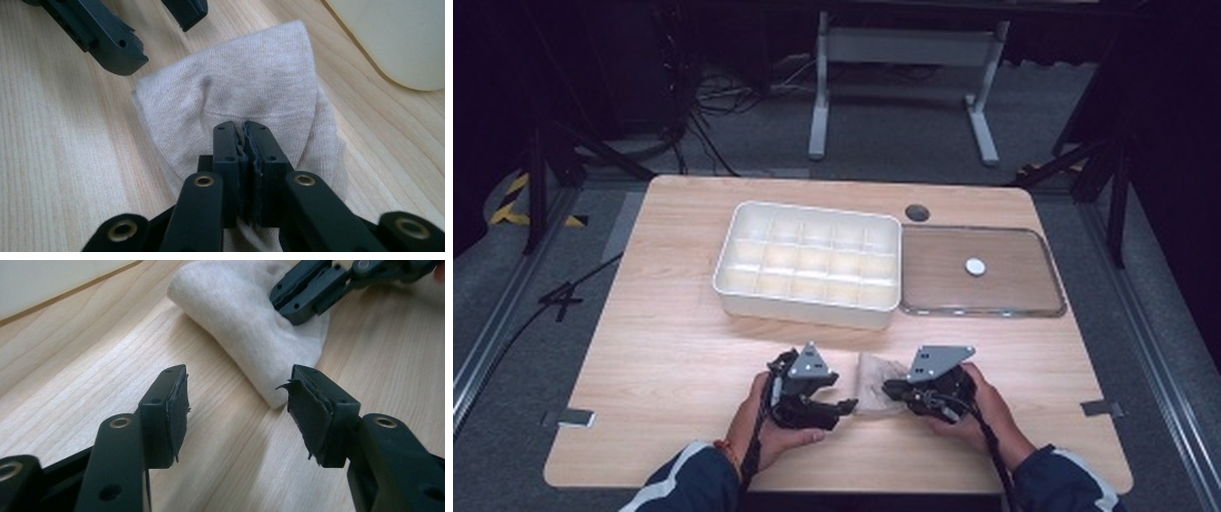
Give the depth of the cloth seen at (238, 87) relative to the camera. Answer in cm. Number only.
9.2
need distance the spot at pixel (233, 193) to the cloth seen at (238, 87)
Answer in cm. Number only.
4.1
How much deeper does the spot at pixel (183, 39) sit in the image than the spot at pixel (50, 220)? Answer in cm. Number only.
5.1
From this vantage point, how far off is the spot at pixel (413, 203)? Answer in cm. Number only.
11.6
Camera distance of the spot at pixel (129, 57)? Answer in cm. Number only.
10.5
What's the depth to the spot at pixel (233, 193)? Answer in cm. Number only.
7.0
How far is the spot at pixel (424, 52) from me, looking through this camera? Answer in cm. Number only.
12.3
